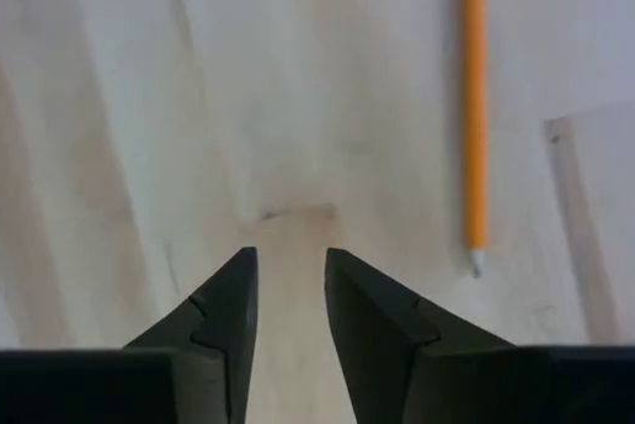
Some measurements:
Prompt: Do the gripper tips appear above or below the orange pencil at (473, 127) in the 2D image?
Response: In the 2D image, the gripper tips are below the orange pencil at (473, 127).

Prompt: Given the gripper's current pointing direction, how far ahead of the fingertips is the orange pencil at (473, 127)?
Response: 6.7 centimeters from the fingertips.

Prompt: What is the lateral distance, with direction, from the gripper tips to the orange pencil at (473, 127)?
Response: Roughly 7.6 centimeters to the right.

